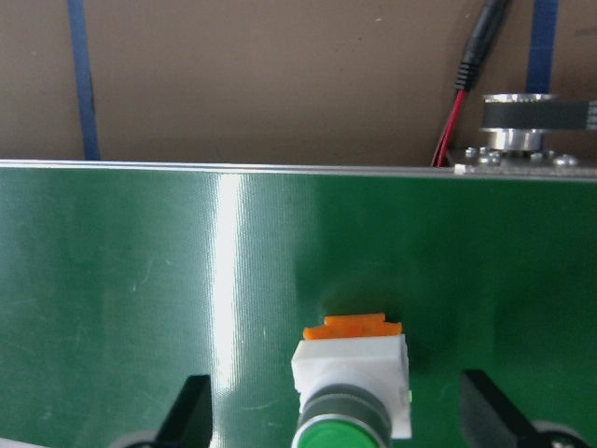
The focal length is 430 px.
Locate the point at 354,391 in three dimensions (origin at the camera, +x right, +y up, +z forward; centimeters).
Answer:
(1.7, -5.5, 14.1)

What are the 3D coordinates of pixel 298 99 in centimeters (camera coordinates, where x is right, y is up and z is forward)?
(-0.2, 6.3, 22.0)

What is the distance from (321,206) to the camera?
162 millimetres

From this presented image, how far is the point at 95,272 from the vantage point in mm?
193

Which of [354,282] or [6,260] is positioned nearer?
[354,282]

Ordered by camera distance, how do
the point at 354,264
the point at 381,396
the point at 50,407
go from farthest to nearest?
1. the point at 50,407
2. the point at 354,264
3. the point at 381,396

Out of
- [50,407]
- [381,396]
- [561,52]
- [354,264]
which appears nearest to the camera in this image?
[381,396]

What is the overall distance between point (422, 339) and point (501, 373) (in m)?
0.032

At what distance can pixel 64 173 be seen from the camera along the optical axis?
0.185 metres

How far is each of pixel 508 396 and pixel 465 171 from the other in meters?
0.088

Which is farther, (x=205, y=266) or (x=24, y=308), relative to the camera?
(x=24, y=308)

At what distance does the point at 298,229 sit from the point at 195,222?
0.043 m

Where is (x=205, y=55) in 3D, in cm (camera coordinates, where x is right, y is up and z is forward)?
(-5.1, 8.8, 22.6)

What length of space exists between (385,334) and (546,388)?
0.064 metres

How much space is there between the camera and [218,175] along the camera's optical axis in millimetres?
168

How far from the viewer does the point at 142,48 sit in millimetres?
233

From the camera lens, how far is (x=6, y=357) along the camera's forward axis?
21.8 centimetres

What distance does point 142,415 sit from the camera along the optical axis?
0.675ft

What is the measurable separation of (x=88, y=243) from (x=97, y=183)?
0.028 meters

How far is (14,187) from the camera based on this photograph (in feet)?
0.632

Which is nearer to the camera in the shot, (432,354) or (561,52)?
(432,354)

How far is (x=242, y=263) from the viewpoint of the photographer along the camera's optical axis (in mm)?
175

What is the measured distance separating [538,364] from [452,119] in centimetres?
11.0
